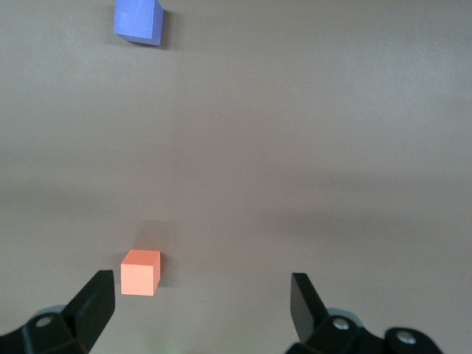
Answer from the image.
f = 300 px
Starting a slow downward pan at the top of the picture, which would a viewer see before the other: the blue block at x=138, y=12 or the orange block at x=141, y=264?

the blue block

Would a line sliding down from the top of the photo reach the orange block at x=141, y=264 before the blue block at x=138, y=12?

no

